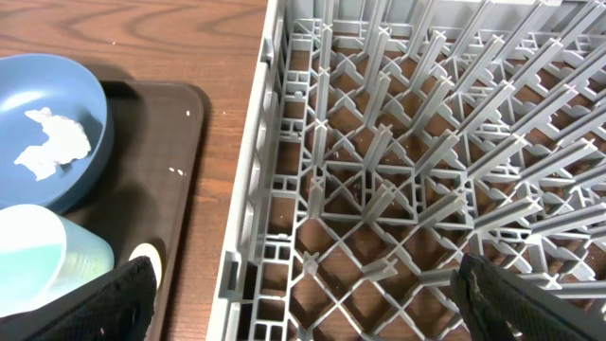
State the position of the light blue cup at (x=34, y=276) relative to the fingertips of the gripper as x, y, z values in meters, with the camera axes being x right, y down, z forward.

-0.226, 0.057, 0.165

